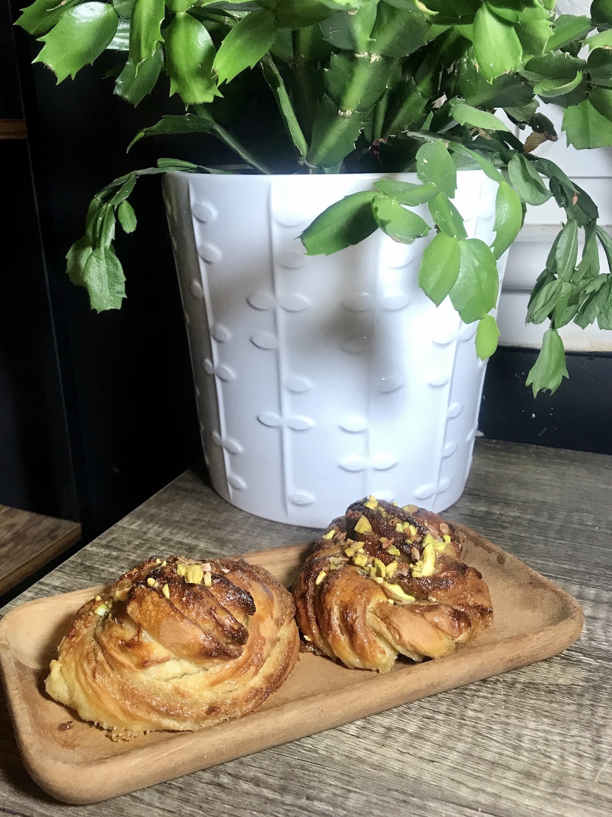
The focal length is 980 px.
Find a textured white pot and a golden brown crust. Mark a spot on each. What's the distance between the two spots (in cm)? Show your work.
Textured white pot: at (321, 350), depth ≈ 48.2 cm
Golden brown crust: at (177, 647), depth ≈ 38.0 cm
Gap in the image plane ≈ 13.5 cm
Depth gap = 48.2 − 38.0 = 10.2 cm
Distance = √(gap in the image plane² + depth gap²) = √(13.5² + 10.2²) = 16.9 cm
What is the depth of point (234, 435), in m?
0.53
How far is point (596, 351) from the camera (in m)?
0.65
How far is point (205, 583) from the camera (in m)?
0.40
